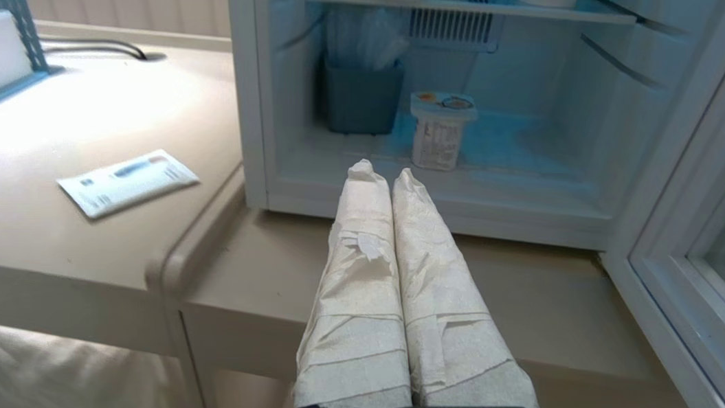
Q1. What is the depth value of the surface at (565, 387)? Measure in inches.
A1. The depth is 14.0 in.

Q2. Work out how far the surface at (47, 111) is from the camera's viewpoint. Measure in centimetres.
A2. The depth is 65.9 cm.

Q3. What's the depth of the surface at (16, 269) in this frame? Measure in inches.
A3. The surface at (16, 269) sits about 15.0 in away.

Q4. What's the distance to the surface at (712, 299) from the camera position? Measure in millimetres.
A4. Somewhere near 305 mm.

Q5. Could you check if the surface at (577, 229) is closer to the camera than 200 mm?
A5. no

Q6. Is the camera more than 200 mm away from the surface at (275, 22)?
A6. yes

